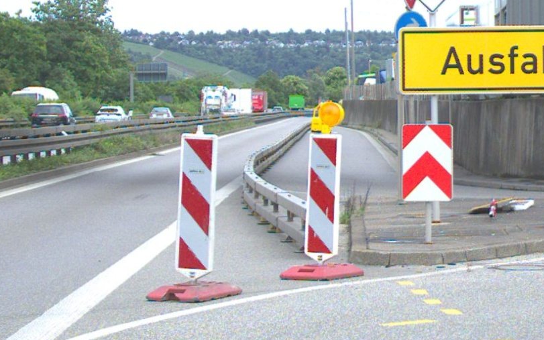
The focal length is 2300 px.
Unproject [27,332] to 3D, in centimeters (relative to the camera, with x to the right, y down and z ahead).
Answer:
(-161, 106, 1524)

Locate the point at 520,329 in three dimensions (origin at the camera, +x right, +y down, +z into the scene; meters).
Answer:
(1.71, 1.09, 15.78)

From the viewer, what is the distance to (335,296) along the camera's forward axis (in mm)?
18230

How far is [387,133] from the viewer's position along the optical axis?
20.0 meters

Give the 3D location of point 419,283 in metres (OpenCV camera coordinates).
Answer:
(1.25, 0.95, 19.40)

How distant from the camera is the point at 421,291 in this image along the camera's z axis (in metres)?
18.8

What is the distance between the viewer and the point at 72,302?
17.6 m

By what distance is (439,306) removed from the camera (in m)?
17.3

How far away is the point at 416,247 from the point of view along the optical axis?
73.4 feet

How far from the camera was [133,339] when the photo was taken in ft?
48.7

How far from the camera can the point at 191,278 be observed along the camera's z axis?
2012 cm

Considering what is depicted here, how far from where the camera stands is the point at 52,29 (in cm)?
1299

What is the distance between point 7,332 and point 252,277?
531 cm
